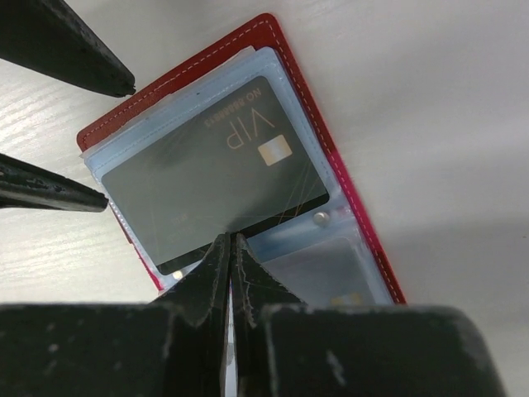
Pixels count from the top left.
### For the red card holder at (258, 35) to reach the location of the black card at (224, 177), what distances along the camera's left/right, up/down and forward/back are needed? Roughly is fine.
left 1 in; down 2 in; forward 0 in

### Is the black card slimmer than 5 in? (yes/no)
yes

